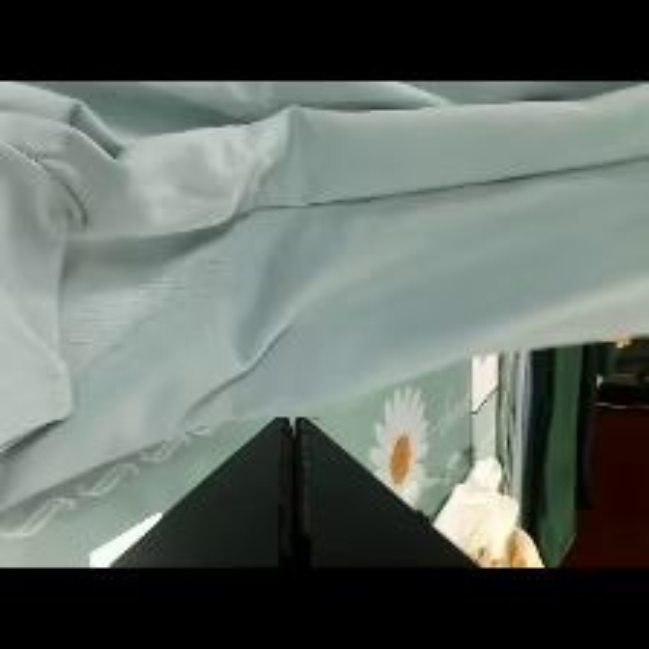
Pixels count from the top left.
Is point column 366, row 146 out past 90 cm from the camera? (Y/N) N
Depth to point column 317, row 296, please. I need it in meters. 0.366
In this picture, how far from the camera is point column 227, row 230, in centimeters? 33.1
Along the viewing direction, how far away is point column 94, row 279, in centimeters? 26.8
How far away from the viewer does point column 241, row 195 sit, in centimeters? 32.9
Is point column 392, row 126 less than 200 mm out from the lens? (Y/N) N
